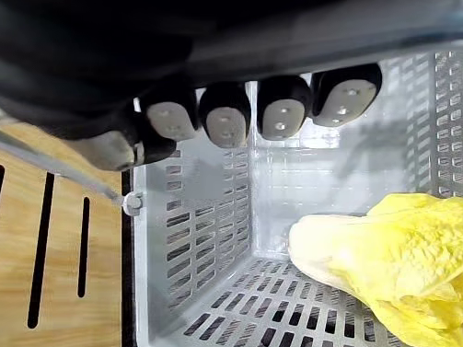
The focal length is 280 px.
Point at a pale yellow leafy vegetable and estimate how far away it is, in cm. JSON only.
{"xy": [395, 260], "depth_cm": 21.9}
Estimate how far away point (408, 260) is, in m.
0.21
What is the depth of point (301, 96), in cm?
7.9
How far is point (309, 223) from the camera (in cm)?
29.7
